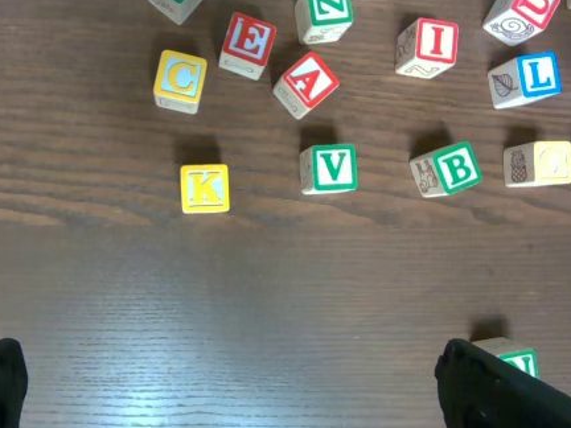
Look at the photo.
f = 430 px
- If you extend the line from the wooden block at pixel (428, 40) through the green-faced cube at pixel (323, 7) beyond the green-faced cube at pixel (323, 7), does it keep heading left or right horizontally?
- left
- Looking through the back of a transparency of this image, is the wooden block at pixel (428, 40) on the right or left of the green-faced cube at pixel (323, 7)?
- left
